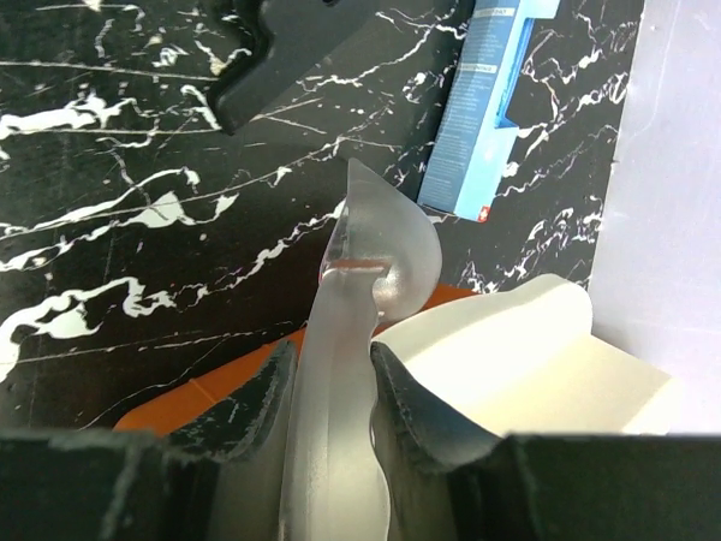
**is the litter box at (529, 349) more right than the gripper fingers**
yes

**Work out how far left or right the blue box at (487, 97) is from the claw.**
8.7 cm to the right

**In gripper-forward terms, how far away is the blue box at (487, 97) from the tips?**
17.9 cm

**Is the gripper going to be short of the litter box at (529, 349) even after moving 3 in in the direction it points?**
no

